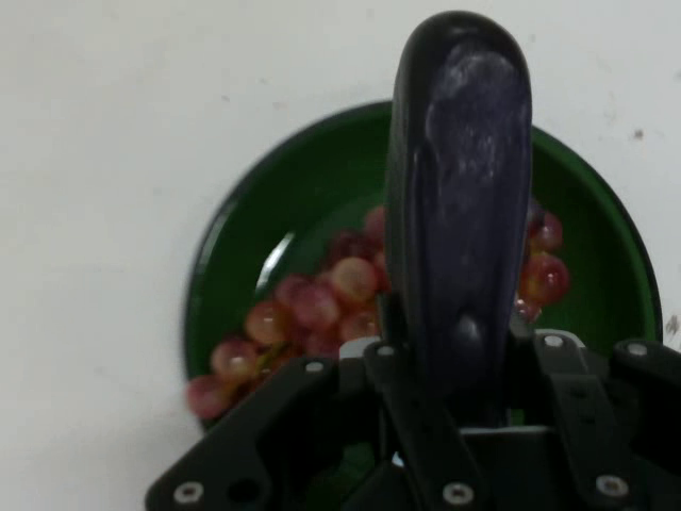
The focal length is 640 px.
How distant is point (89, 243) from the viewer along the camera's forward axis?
372mm

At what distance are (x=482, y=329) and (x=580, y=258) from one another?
0.554 feet

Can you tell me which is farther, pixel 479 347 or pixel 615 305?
pixel 615 305

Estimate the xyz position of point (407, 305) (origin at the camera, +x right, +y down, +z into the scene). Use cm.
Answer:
(1.7, 1.3, 16.5)

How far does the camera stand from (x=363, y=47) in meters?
0.372

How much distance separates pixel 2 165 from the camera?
0.394 metres

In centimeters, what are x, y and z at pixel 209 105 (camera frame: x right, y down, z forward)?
(-7.8, -8.8, 38.1)

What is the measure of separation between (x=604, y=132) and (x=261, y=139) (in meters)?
0.185

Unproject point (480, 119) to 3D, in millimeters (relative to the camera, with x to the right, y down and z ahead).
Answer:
(31, -30, 146)

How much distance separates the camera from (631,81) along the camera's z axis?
1.113 feet

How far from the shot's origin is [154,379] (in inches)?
13.57

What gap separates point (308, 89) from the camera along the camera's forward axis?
0.372 m

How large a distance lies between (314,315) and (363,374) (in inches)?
5.03

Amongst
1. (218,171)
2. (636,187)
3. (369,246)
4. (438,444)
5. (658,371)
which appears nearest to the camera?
(438,444)

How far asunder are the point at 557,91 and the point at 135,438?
0.288m

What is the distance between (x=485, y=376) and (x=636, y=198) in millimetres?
205

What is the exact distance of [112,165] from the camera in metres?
0.382

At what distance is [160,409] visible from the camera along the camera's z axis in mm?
340

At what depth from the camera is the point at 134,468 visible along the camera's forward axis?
33.4 centimetres

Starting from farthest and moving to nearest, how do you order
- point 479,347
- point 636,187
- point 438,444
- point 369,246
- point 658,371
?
point 636,187 > point 369,246 > point 479,347 > point 658,371 > point 438,444

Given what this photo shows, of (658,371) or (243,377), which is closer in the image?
(658,371)

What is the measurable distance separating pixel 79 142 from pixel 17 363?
0.133 meters

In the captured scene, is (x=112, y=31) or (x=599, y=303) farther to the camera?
(x=112, y=31)
